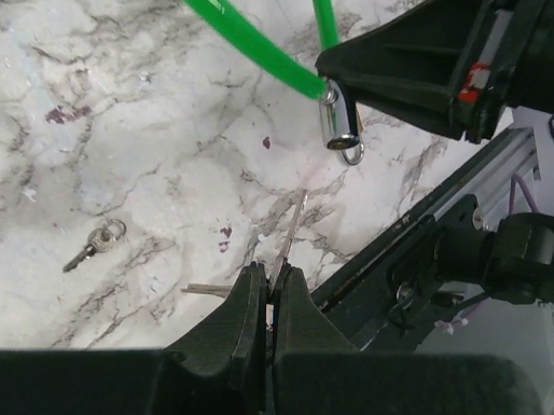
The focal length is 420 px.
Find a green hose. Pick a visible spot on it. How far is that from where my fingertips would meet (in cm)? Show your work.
Where the fingertips would meet: at (275, 276), depth ≈ 14.9 cm
Green hose: at (310, 83), depth ≈ 22.6 cm
Ahead = object depth - fingertip depth = 22.6 - 14.9 = 7.7 cm
Right of the fingertips ≈ 1.5 cm
Down from the fingertips ≈ -9.4 cm
Straight-line distance = sqrt(ahead^2 + right^2 + down^2) = sqrt(7.7^2 + 1.5^2 + (-9.4)^2) = 12.2 cm
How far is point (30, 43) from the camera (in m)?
0.23
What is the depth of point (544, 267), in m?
0.39
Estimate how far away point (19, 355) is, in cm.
3.5
